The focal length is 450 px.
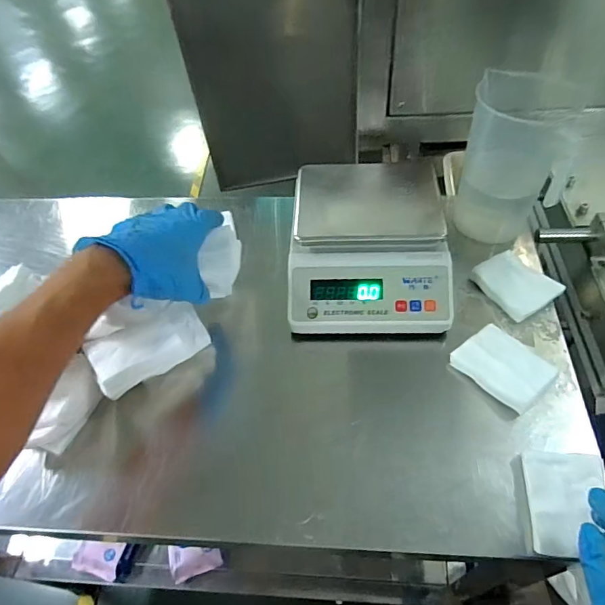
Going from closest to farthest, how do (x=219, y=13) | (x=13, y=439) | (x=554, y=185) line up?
(x=13, y=439), (x=554, y=185), (x=219, y=13)

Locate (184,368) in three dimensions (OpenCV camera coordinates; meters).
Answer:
(-0.133, 0.077, 0.504)

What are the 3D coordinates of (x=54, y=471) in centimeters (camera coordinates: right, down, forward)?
(-25.3, 17.4, 44.7)

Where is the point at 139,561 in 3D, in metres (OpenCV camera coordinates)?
(-0.334, 0.531, 0.873)

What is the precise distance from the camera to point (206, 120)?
174.7 centimetres

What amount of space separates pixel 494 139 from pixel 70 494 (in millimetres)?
590

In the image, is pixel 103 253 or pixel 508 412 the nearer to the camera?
pixel 103 253

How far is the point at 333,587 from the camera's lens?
0.831 m

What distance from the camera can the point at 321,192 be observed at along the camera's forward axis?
56.5 cm

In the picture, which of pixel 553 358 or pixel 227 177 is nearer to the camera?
pixel 553 358

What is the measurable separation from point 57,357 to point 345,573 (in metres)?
0.741

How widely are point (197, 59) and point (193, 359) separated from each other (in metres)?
1.446

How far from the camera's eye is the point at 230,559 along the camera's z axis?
856mm

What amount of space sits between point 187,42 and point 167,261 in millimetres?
1421

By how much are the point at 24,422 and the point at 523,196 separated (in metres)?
0.581

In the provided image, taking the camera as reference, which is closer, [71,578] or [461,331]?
[461,331]

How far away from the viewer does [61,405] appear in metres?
0.433

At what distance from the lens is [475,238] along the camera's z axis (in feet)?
1.976

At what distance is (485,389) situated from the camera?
45.8 cm

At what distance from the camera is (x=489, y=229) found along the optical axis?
1.946 ft

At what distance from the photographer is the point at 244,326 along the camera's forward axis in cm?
57.3

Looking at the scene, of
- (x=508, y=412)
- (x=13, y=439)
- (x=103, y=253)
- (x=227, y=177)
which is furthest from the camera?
(x=227, y=177)

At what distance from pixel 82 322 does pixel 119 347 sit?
0.093 m
